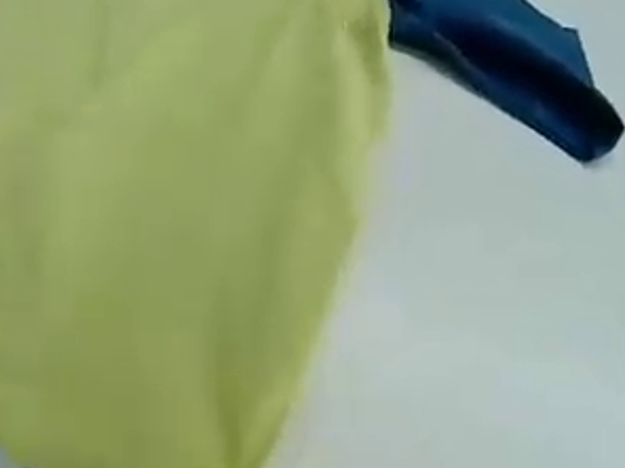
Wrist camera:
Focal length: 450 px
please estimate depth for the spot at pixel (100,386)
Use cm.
12.7
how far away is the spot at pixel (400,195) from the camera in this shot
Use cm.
17.5
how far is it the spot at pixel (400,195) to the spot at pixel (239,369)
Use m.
0.091
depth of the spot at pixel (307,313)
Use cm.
14.8
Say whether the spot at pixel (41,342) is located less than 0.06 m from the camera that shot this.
No
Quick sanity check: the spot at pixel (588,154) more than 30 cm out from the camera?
No
